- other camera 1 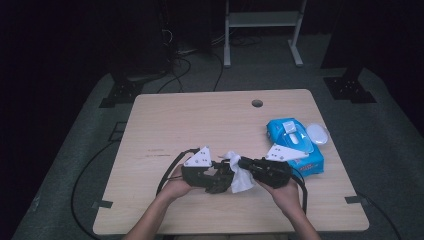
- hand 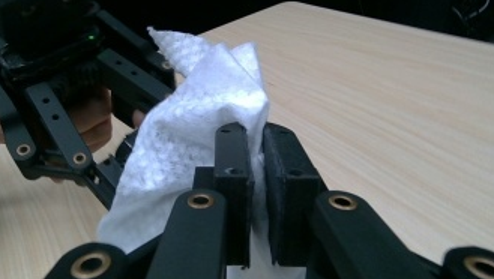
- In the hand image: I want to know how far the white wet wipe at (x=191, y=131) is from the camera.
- Roughly 0.097 m
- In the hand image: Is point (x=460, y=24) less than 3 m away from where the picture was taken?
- Yes
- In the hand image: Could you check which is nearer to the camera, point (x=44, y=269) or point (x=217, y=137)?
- Point (x=217, y=137)
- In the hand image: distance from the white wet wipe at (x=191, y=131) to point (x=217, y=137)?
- Roughly 0.012 m
